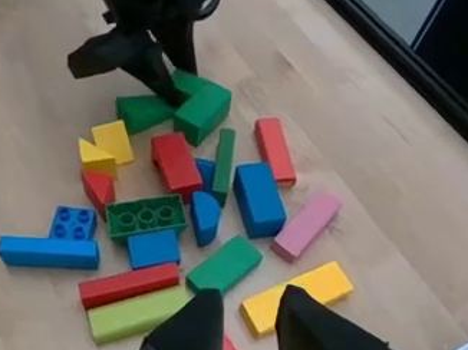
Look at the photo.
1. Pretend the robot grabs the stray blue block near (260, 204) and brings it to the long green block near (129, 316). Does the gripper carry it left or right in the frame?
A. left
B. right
A.
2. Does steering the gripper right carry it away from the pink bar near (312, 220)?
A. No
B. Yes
A.
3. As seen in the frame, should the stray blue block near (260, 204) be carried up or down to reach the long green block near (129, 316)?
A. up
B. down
B.
